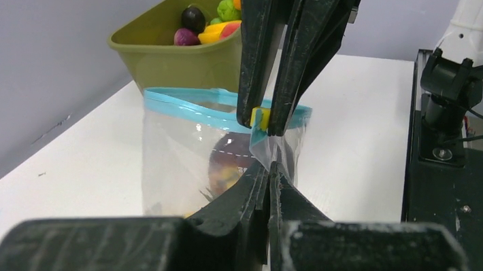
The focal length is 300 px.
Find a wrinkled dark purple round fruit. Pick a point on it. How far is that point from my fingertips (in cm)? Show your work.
Where the fingertips would meet: at (270, 166), depth ≈ 14.9 cm
Wrinkled dark purple round fruit: at (192, 15), depth ≈ 79.5 cm
Forward = object depth - fingertip depth = 79.5 - 14.9 = 64.6 cm
Right of the fingertips ≈ -23.2 cm
Down from the fingertips ≈ -33.5 cm
Distance = √(forward² + right² + down²) = √(64.6² + (-23.2)² + (-33.5)²) = 76.4 cm
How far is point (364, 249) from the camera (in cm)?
3.2
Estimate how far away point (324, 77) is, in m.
0.720
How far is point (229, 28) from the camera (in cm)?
63.3
